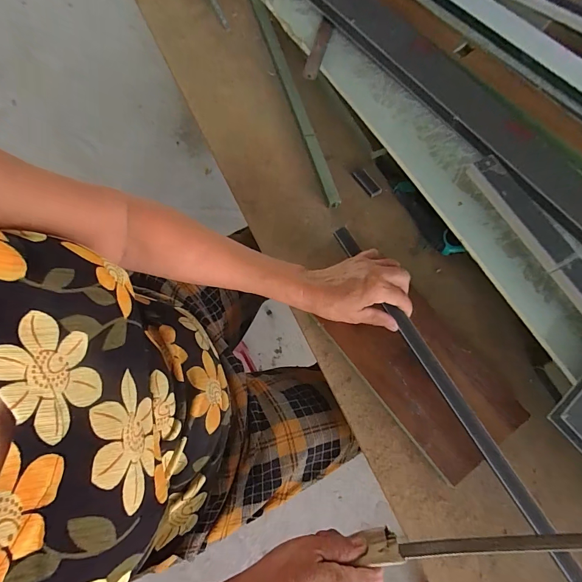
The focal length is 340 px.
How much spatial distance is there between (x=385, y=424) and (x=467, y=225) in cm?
26.8

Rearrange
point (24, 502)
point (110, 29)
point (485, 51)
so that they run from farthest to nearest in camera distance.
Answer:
1. point (110, 29)
2. point (485, 51)
3. point (24, 502)

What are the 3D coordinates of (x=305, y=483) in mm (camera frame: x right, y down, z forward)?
(19, 249, 427)

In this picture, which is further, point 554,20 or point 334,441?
point 554,20

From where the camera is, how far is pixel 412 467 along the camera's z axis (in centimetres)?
40.0

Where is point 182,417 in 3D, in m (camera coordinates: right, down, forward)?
(-0.102, 0.120, 0.316)

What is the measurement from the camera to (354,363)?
42.4 cm

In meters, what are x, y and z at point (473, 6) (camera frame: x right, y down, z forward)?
(0.274, -0.424, 0.542)

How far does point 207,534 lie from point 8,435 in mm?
272

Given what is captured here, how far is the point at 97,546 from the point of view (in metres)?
0.197

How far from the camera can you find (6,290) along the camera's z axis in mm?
195

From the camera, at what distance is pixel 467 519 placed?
1.242 feet

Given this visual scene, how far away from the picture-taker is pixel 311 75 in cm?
48.3

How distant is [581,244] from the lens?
0.415m

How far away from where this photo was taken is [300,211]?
1.672ft

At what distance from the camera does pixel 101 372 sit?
234 mm

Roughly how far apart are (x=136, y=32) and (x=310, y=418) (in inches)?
55.17

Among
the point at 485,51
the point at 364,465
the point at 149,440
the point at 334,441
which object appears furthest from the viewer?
the point at 364,465

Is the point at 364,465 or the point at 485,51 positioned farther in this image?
the point at 364,465

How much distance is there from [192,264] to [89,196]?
11.0cm

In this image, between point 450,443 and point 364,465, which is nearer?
point 450,443

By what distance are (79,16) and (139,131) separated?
0.467 m

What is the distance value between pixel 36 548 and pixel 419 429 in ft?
1.202
